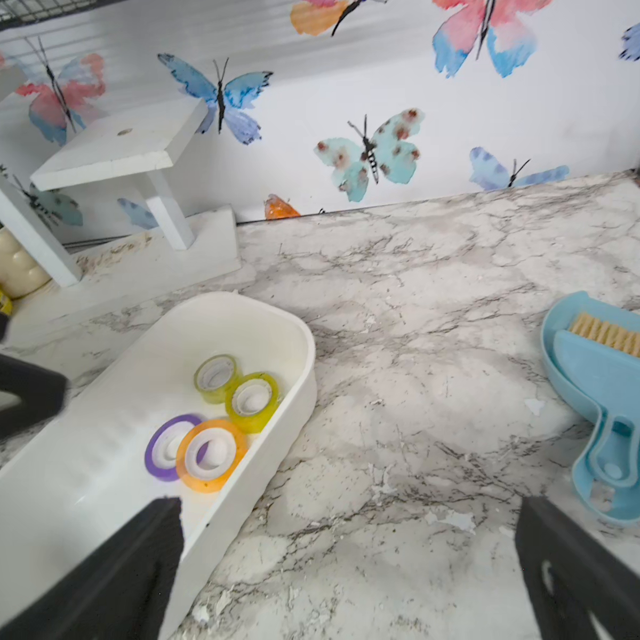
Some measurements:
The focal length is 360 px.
fingertips nearer the orange tape roll @ (x=203, y=474) or the purple tape roll @ (x=160, y=465) = orange tape roll
